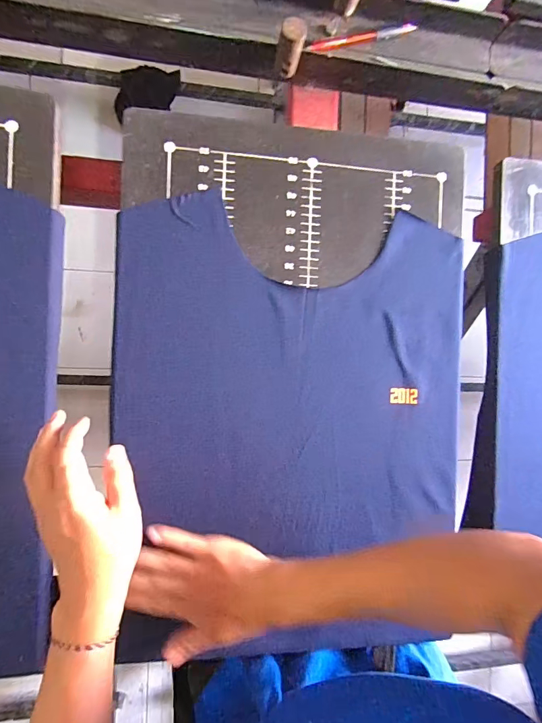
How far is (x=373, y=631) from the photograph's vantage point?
47.2 centimetres

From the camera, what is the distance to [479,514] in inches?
20.19

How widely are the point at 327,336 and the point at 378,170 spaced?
20.6 cm

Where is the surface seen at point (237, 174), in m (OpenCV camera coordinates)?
(-0.037, -0.209, 0.432)

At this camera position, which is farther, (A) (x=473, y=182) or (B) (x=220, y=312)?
(A) (x=473, y=182)

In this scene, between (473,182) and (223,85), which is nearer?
(223,85)

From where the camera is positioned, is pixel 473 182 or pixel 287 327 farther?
pixel 473 182

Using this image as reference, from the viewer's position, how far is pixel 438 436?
0.464 metres

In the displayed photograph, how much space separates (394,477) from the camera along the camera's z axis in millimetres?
460

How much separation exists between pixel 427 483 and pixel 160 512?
0.311m

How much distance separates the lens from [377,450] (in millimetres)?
456

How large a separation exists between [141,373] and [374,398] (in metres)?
0.267

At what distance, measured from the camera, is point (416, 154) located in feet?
1.509

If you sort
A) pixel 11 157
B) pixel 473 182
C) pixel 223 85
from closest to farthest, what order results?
pixel 11 157 < pixel 223 85 < pixel 473 182

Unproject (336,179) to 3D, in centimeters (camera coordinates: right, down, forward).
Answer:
(7.6, -21.2, 44.9)

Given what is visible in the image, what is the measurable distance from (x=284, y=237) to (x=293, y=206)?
0.038 meters

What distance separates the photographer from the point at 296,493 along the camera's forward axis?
442 mm

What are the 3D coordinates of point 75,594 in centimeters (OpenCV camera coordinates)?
(-15.5, 18.4, 30.6)

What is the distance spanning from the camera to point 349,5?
1.407 ft

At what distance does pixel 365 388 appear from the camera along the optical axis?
453 millimetres

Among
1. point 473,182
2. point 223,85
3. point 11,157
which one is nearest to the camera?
point 11,157

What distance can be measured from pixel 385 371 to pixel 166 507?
0.290 meters

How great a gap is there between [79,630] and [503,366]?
52.4cm
